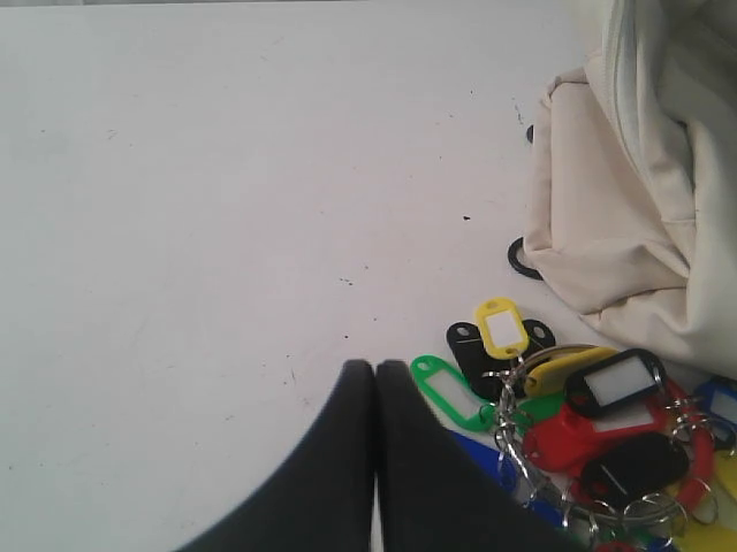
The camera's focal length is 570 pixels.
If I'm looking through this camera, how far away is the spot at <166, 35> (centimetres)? 58.2 centimetres
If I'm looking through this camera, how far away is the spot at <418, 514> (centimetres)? 6.6 centimetres
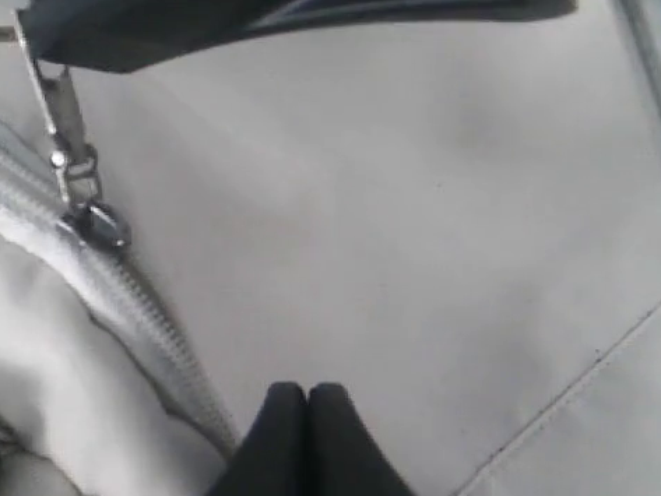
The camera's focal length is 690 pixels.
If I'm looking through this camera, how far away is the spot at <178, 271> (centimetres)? 19.2 centimetres
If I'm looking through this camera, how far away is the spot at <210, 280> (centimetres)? 19.4 centimetres
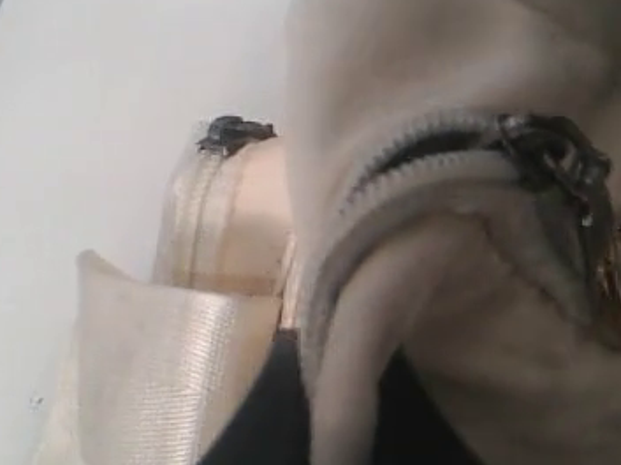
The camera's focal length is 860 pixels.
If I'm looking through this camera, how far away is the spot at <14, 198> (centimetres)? 48.4 centimetres
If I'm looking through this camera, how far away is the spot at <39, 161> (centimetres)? 48.9 centimetres
